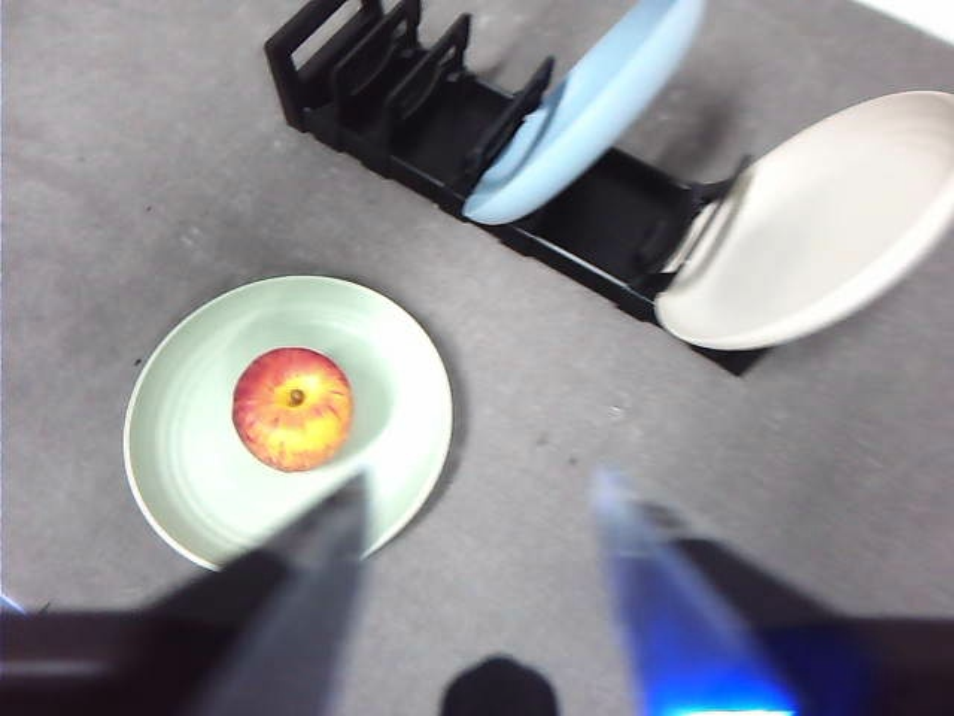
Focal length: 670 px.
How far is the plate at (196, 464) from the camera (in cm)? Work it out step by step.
Physical size: about 19.8 cm
Edge pixels: (125, 433), (453, 405)
Size in pixels = sqrt((453 - 125)^2 + (433 - 405)^2) = 329 px
Depth = focal length * physical size / size in pixels = 670 * 19.8 / 329 = 40.3 cm
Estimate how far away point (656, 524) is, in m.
0.11
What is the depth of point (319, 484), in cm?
42.7
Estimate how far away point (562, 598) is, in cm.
41.4
